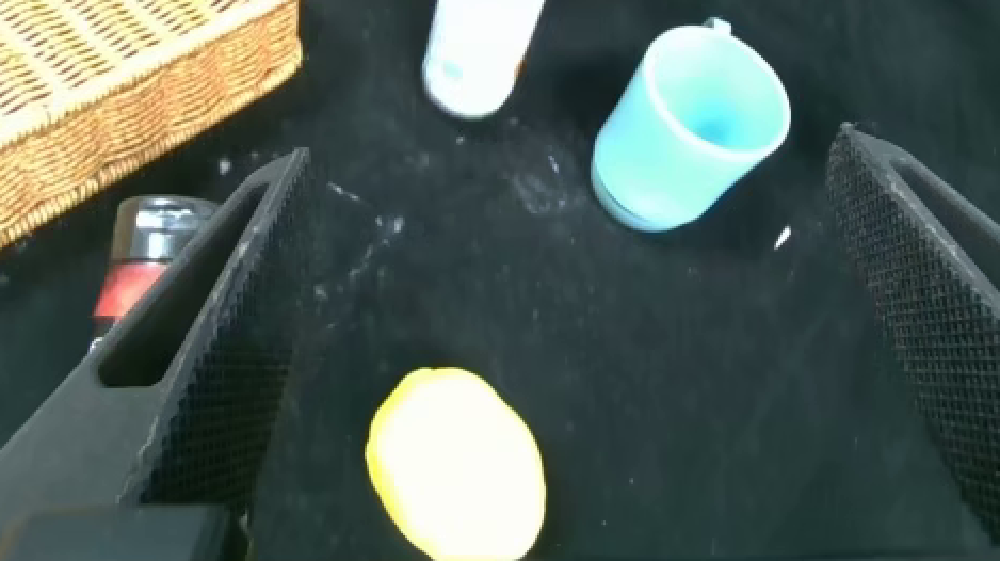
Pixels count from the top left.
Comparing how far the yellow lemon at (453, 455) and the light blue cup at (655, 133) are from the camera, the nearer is the yellow lemon.
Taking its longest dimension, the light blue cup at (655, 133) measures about 11.3cm.
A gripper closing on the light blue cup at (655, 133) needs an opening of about 7.3cm.
